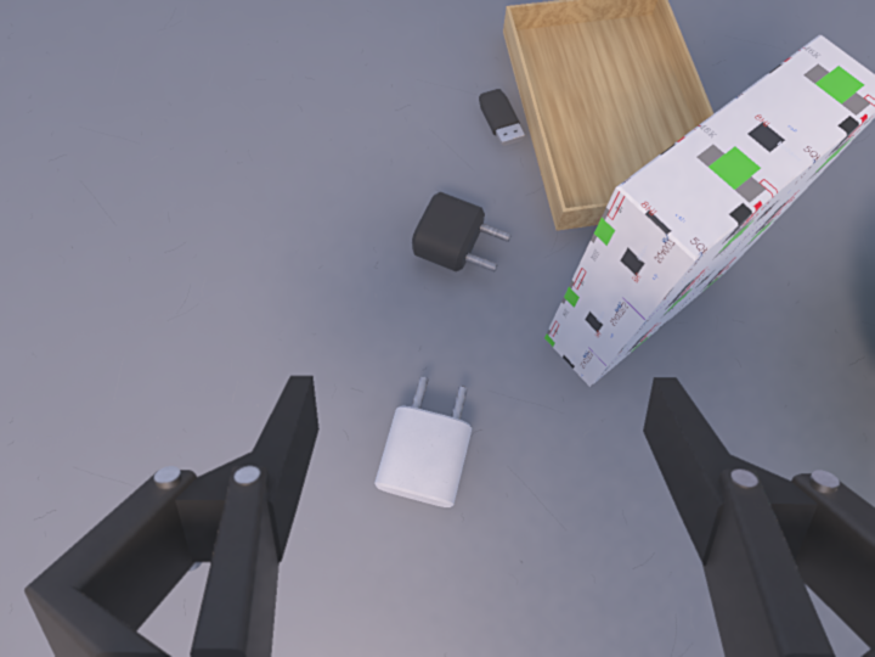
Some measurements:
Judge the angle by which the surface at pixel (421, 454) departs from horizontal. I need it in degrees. Around 0°
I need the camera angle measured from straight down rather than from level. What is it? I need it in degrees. Around 22°
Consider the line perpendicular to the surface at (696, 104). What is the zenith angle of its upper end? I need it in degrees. Around 90°
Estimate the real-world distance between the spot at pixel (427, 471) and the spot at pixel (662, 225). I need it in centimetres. Around 14.3 cm
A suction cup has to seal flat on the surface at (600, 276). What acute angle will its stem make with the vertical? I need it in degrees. Around 90°
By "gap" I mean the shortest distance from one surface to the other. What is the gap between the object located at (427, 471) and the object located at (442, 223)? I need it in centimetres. Around 6.0 cm
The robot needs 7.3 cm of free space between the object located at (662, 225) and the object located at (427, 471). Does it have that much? Nope
